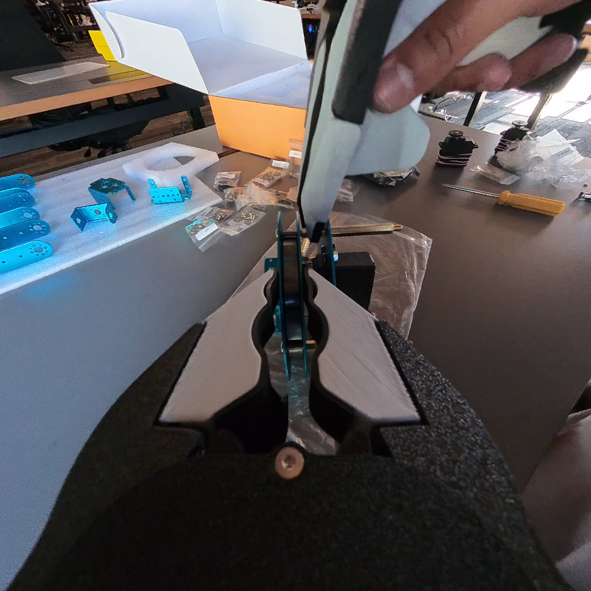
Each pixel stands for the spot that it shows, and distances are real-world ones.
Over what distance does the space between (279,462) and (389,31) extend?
0.14 m

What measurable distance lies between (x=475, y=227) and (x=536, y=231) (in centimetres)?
6.9

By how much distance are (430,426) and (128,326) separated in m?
0.28

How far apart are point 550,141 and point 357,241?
34.7cm

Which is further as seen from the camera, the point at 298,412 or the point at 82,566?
the point at 298,412

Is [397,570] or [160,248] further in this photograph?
[160,248]

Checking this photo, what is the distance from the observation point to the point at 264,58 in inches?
24.19

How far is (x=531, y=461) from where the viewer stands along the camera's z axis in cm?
17.3

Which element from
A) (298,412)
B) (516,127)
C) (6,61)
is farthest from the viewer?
(6,61)

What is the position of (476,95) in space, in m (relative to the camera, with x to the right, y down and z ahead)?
(1.421, -1.569, 2.055)

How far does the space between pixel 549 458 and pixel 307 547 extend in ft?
0.74

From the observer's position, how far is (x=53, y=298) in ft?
0.93

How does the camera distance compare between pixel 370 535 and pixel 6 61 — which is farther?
pixel 6 61

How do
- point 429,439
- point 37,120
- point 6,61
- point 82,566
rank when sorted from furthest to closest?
point 6,61, point 37,120, point 429,439, point 82,566

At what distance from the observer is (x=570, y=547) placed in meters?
0.15

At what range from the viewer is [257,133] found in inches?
18.05

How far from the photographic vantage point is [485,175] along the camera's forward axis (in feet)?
1.33

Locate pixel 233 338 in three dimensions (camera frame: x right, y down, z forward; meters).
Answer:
(-0.021, 0.015, 0.087)

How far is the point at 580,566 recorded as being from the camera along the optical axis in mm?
141

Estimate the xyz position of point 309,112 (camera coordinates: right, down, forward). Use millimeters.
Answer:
(8, -105, 149)

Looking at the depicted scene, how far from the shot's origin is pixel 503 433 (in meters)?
0.18

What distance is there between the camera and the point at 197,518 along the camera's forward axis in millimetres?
44

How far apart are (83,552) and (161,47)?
0.67 metres
